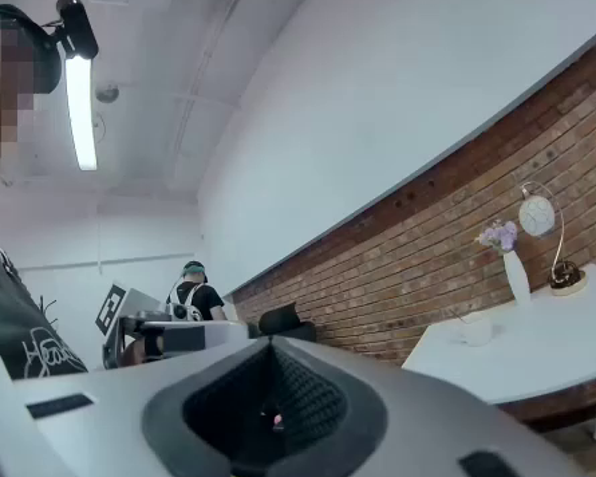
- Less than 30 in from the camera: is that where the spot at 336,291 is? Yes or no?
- no
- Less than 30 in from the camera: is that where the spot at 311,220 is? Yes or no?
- no
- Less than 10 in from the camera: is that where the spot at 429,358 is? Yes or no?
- no
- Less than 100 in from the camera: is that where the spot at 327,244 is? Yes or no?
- yes
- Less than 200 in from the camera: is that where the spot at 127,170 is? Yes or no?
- yes
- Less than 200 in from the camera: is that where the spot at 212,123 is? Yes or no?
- yes
